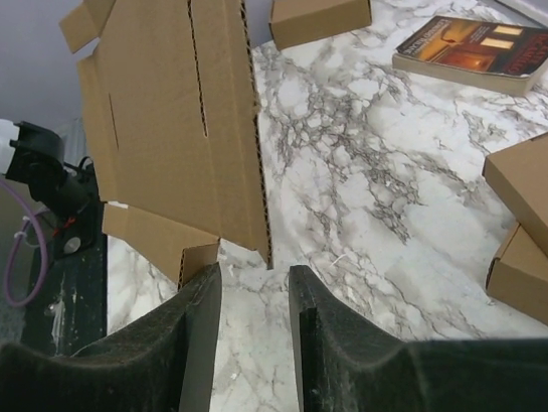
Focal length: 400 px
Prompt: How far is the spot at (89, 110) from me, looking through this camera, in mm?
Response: 363 mm.

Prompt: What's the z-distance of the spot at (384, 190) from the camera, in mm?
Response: 491 mm or so.

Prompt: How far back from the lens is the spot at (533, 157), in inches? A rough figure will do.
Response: The depth is 14 in.

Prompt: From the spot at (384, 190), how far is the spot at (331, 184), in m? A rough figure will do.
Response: Best guess: 0.07 m.

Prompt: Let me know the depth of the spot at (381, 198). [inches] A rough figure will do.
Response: Its depth is about 19 in.

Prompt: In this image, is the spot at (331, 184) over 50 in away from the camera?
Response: nope

